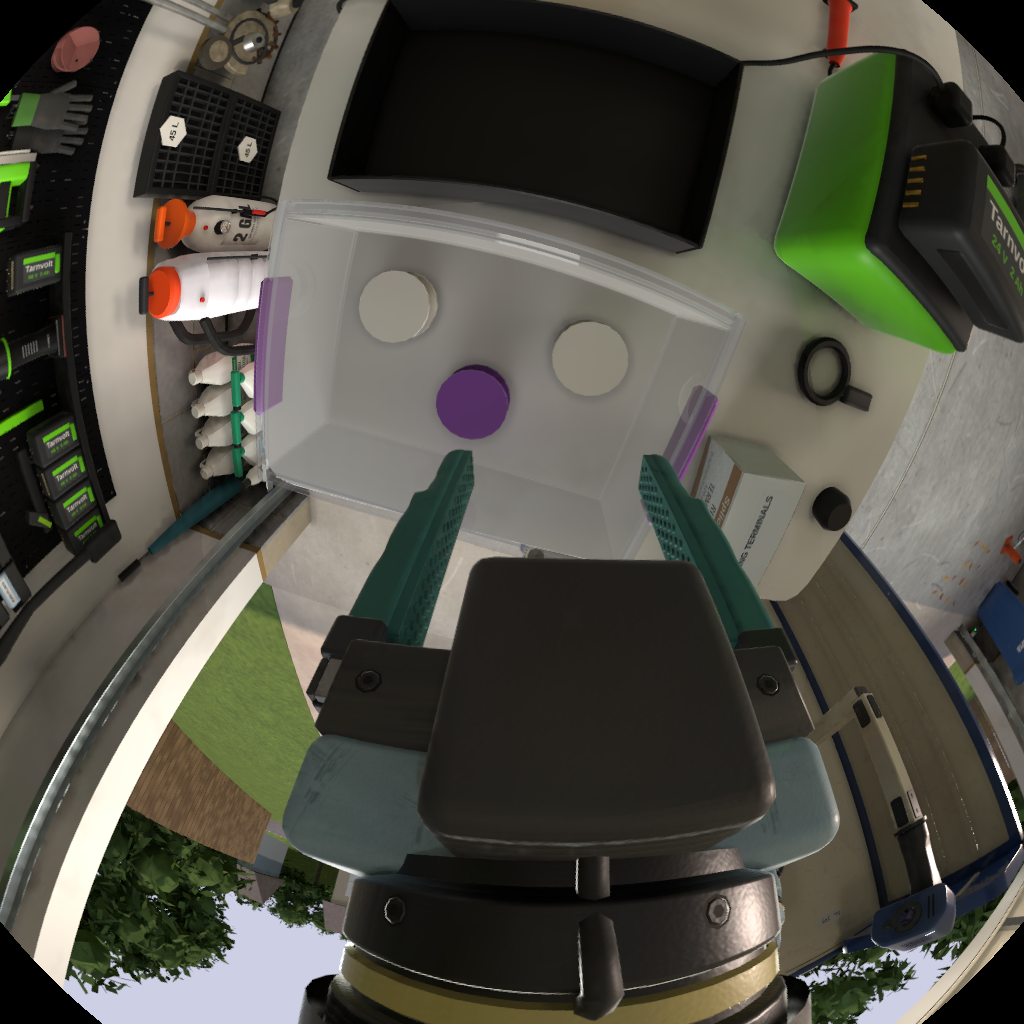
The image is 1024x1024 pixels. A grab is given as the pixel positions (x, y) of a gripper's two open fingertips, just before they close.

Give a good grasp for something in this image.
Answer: [[434, 374], [516, 421]]

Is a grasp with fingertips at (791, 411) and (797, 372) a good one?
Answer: No

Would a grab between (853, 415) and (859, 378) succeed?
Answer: Yes

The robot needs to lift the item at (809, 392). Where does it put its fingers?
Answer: [[817, 414], [835, 327]]

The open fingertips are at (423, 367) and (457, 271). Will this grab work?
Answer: No

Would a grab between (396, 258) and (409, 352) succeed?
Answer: Yes

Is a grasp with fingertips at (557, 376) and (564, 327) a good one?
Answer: No

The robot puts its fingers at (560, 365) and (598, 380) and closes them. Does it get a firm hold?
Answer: No

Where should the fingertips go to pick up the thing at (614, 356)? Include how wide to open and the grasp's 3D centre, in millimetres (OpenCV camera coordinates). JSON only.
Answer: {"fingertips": [[544, 379], [630, 330]], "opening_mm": 73, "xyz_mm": [54, -113, 264]}

